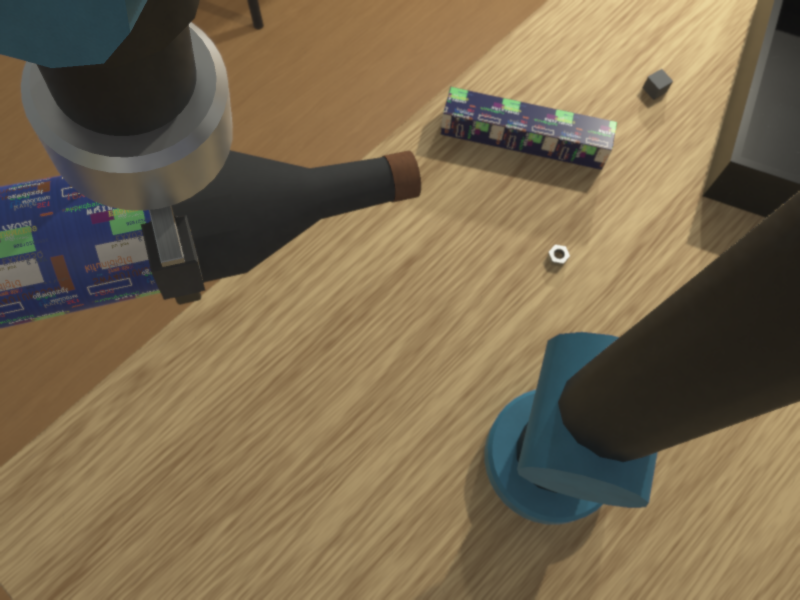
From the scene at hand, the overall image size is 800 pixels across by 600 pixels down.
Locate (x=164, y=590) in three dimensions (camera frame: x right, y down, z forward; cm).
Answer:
(-21.5, 26.5, 68.1)

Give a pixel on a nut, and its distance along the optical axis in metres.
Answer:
(561,251), 0.800 metres

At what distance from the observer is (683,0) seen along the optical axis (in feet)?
3.052

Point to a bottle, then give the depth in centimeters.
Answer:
(226, 220), 40.8 centimeters

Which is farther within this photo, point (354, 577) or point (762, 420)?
point (762, 420)

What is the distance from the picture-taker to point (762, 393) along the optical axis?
0.315 meters

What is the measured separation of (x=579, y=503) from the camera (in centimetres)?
67.8

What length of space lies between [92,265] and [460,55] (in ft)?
5.694

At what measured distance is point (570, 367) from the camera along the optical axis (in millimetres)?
537

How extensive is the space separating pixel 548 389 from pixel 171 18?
38.8 cm

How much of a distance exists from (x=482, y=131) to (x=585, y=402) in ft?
1.439

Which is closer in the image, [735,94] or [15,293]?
[15,293]

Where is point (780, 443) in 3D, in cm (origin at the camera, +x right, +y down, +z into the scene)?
(37.5, 14.1, 73.5)

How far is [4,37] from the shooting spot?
199mm

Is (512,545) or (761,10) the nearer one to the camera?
(512,545)

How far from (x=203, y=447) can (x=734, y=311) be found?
0.558m

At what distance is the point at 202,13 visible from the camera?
201.9 centimetres

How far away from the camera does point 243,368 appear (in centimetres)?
75.6

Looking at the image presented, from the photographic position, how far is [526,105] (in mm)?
822
